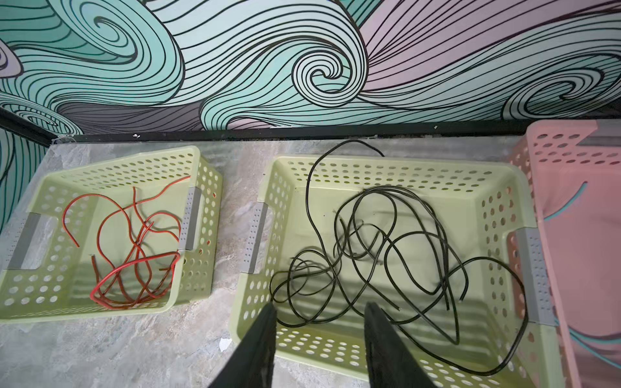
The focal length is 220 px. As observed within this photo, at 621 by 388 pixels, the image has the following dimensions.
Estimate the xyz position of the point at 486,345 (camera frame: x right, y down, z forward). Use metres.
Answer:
(0.189, 0.163, 0.246)

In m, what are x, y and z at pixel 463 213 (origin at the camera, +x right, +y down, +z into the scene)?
(0.197, 0.029, 0.300)

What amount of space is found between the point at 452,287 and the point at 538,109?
0.976 ft

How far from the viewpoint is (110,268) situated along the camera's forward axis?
37.2cm

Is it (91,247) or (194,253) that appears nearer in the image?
(194,253)

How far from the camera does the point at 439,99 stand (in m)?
0.34

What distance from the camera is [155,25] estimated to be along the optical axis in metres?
0.28

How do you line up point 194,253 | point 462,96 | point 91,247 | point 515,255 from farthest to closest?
point 91,247 → point 462,96 → point 194,253 → point 515,255

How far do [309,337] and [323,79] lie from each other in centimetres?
33.2

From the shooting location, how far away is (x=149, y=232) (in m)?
0.38

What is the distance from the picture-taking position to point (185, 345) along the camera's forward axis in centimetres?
31.2

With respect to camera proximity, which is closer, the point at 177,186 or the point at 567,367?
the point at 567,367

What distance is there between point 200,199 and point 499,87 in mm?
453

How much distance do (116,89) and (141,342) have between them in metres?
0.40

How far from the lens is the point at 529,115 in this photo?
35.0 cm

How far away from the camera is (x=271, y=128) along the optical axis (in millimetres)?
439

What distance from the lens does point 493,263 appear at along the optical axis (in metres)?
0.25

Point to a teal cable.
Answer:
(568,204)
